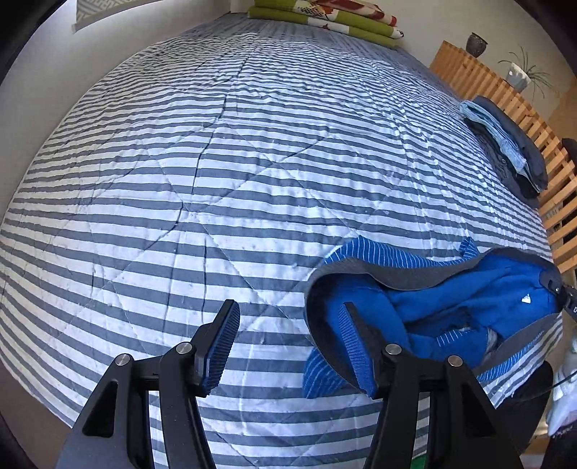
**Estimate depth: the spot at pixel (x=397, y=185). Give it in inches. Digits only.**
9.7

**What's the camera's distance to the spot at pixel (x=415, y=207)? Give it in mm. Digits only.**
235

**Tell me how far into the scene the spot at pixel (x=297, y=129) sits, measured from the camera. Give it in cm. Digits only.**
25.8

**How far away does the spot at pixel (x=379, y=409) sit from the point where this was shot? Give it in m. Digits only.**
0.138

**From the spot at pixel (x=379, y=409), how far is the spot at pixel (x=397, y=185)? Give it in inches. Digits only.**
9.7

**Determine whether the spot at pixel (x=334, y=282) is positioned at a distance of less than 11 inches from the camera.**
Yep.

